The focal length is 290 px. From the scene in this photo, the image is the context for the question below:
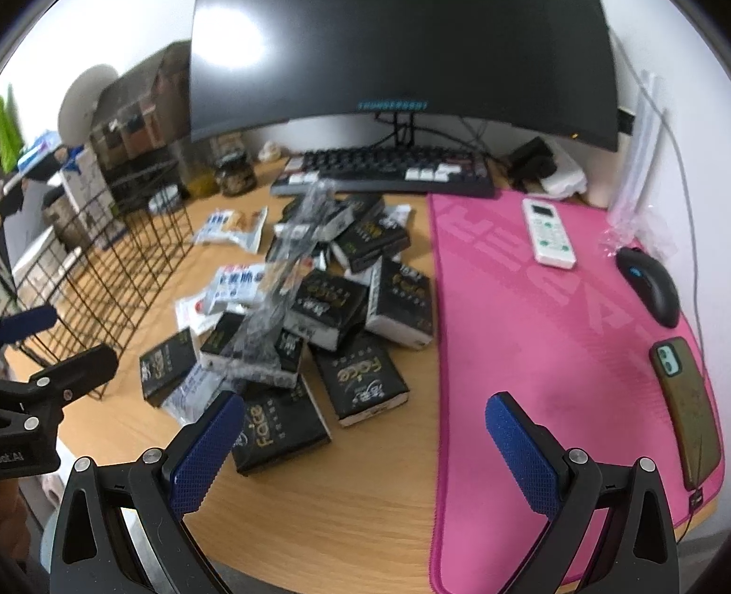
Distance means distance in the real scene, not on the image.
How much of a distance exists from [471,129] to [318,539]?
1.841ft

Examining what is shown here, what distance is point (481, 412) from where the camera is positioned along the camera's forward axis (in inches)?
6.74

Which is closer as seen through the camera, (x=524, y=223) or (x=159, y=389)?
(x=159, y=389)

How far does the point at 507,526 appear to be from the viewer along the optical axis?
117mm

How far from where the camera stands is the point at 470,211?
1.066 ft

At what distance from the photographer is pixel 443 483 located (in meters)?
0.14

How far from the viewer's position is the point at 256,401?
6.68 inches

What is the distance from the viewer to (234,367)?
0.500ft

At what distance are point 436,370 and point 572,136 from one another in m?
0.30

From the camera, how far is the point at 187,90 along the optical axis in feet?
1.23

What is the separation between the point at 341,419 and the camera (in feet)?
0.53

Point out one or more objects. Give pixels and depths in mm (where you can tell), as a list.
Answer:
- black pack (275, 431): 156 mm
- black mouse (647, 285)
- pink mat (554, 332): 205 mm
- white remote (548, 233): 263 mm
- phone (690, 411)

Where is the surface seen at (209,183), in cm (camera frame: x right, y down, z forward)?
(-27.0, -20.0, 42.8)

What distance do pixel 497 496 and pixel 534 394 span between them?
0.253 feet

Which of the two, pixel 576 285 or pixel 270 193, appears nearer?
pixel 576 285

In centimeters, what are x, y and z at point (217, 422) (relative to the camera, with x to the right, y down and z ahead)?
(-5.0, 4.2, 8.2)

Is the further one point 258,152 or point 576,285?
point 258,152

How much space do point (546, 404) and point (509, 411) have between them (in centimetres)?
11.5
